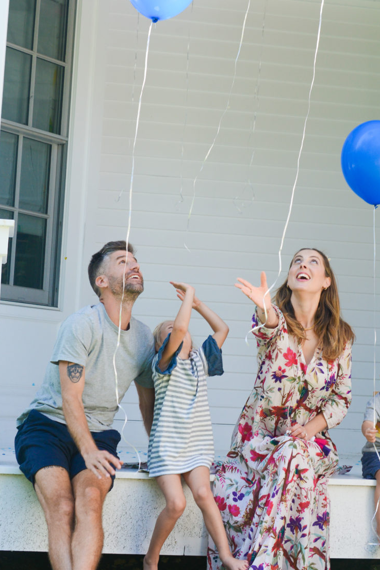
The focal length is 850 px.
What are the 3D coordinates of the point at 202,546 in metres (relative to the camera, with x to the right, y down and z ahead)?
(0.05, 0.98, 3.18)

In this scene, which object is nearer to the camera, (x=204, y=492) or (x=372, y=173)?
(x=204, y=492)

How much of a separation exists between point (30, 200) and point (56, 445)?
7.04 feet

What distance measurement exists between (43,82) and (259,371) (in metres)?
2.47

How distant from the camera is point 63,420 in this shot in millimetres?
3183

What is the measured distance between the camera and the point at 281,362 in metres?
3.28

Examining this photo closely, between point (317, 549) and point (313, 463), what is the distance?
0.99 ft

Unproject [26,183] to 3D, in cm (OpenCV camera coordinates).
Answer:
(-94, -58, 486)

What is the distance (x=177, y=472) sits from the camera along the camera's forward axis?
10.0 feet

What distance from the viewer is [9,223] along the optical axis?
3166mm

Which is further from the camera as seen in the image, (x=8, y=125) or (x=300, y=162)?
(x=300, y=162)

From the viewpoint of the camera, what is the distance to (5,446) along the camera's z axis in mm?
4347

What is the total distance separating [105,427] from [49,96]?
241 centimetres

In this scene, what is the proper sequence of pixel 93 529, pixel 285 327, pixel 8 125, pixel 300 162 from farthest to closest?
pixel 300 162 → pixel 8 125 → pixel 285 327 → pixel 93 529

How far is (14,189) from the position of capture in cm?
478

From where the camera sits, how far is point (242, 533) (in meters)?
3.12

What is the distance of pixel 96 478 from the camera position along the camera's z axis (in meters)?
2.94

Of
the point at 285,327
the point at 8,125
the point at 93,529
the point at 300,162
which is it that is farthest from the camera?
the point at 300,162

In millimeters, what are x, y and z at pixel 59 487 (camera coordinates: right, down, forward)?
(-445, 688, 2903)

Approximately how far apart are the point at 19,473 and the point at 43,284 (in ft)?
6.49

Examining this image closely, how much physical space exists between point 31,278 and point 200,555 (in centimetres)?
214

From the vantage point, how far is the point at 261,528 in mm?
2930
